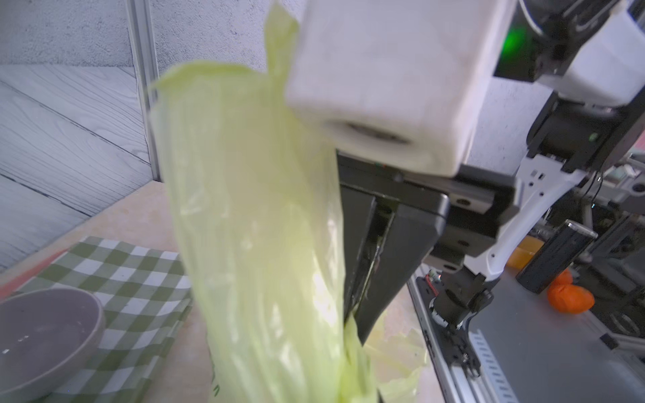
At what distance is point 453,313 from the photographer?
1.453 ft

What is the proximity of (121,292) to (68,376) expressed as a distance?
0.132 m

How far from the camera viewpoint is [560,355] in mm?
500

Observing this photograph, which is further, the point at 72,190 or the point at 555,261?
the point at 555,261

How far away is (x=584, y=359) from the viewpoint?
51.1 centimetres

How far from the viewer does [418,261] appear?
0.092 m

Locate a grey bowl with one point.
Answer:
(45, 335)

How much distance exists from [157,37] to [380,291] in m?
0.718

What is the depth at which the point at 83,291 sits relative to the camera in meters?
0.271

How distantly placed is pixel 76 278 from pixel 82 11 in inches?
16.92

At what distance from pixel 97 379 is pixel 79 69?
495 millimetres

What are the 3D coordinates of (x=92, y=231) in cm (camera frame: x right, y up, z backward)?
(-44.7, -3.1, -42.2)

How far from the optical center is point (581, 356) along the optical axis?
51.5cm

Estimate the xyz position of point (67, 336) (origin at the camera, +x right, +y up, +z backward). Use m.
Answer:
(-0.307, -0.133, -0.262)

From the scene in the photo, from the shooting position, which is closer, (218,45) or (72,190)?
(72,190)

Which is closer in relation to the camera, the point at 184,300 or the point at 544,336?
the point at 184,300

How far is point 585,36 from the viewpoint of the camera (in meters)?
0.134

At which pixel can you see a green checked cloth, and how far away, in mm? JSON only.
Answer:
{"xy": [129, 275], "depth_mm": 360}

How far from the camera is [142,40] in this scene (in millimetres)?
494
